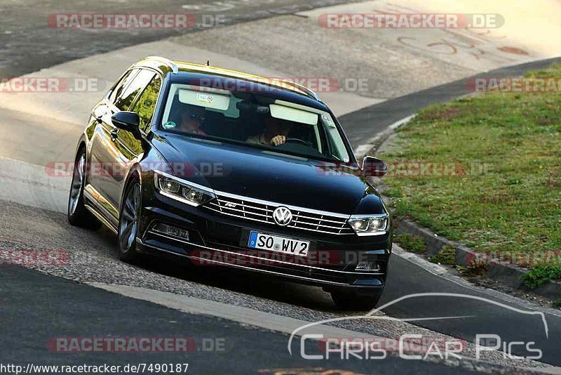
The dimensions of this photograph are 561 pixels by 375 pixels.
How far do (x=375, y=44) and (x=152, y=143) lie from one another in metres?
45.4

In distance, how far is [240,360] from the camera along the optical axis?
1277 centimetres

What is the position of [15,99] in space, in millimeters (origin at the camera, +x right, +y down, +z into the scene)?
(-4561, -1512, 39187)

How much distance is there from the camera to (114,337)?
518 inches

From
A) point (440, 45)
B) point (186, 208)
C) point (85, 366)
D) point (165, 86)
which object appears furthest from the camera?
point (440, 45)

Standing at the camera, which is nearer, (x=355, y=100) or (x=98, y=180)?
(x=98, y=180)

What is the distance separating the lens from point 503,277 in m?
22.6

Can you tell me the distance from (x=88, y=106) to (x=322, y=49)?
69.0 ft

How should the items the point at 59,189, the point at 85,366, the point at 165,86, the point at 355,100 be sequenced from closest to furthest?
1. the point at 85,366
2. the point at 165,86
3. the point at 59,189
4. the point at 355,100

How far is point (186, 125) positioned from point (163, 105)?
46 cm

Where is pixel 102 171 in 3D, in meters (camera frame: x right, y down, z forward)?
(-1.66, -0.15, 21.17)

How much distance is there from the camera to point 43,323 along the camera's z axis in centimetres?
1345

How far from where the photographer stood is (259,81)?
21797 mm

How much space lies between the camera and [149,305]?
14844 millimetres

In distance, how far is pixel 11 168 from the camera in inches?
1093

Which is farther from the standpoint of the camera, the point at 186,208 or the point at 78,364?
the point at 186,208

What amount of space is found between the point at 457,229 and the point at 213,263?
858 centimetres

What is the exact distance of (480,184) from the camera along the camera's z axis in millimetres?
30375

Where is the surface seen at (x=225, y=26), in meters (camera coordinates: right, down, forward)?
(-1.51, -4.42, 62.59)

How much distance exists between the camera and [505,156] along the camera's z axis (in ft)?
114

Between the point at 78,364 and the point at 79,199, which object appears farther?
the point at 79,199

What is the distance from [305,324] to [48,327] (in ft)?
8.50

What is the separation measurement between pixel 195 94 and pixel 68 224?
3.00 metres
